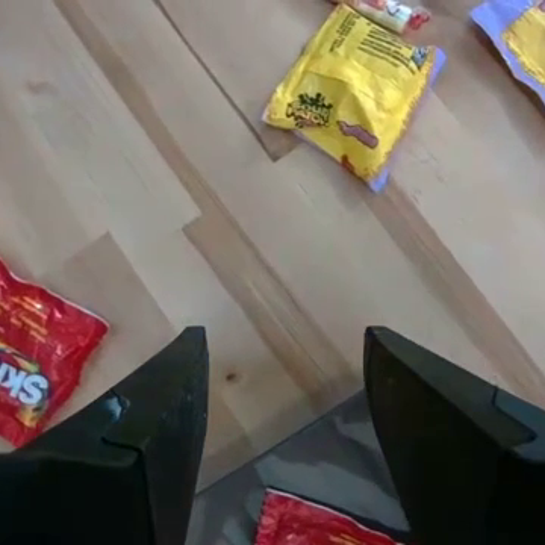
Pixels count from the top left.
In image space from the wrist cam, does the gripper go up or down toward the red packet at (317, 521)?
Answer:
down
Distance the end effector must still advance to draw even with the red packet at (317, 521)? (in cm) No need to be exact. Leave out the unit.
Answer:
7
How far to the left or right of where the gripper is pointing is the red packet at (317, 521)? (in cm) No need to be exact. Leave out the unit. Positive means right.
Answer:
2
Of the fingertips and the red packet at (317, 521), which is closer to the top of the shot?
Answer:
the fingertips
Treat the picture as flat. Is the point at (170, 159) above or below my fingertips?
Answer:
above
